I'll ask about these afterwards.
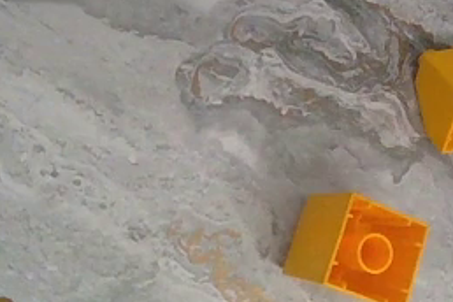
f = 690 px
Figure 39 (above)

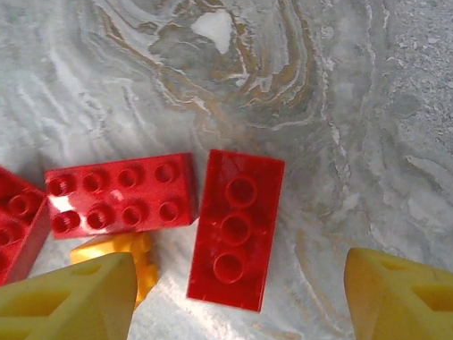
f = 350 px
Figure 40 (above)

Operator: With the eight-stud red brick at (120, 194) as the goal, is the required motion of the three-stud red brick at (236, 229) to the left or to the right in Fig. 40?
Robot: left
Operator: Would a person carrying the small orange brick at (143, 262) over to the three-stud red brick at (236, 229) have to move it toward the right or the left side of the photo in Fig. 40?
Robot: right
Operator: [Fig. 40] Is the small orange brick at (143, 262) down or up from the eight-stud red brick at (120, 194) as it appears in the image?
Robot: down
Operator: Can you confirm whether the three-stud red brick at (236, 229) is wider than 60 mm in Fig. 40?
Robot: no
